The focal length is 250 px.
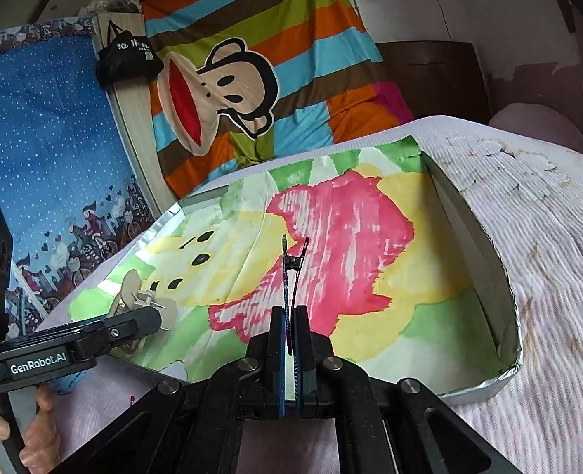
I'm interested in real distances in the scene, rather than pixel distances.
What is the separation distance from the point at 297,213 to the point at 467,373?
8.29 inches

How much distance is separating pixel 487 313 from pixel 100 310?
327mm

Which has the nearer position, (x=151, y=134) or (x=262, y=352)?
(x=262, y=352)

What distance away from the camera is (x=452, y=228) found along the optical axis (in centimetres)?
16.4

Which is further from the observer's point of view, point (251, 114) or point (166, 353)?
point (251, 114)

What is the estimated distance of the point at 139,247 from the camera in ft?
0.93

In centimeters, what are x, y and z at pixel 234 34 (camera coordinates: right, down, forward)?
(-30.9, -117.0, 108.0)

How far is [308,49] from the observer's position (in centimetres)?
104.6

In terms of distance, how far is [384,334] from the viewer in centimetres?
12.6

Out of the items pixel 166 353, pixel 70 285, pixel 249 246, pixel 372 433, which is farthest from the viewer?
pixel 70 285

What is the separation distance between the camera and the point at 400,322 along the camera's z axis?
129mm

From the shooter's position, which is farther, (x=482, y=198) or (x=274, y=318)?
(x=482, y=198)

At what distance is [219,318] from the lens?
17.7 cm

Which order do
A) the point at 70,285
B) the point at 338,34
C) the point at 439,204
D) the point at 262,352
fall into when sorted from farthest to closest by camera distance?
the point at 338,34
the point at 70,285
the point at 439,204
the point at 262,352

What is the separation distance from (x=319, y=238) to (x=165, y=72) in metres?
1.44

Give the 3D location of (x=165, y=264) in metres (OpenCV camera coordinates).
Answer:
(-0.148, 0.031, 0.271)

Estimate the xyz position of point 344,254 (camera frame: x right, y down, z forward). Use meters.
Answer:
(0.041, 0.014, 0.191)

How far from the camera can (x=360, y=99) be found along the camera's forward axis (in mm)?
1028

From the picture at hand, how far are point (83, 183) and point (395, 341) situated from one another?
1.09 meters

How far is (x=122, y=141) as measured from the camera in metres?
0.96

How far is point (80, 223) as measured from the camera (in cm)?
69.9

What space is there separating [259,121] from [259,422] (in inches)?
50.35

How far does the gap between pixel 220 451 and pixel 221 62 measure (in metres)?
1.55
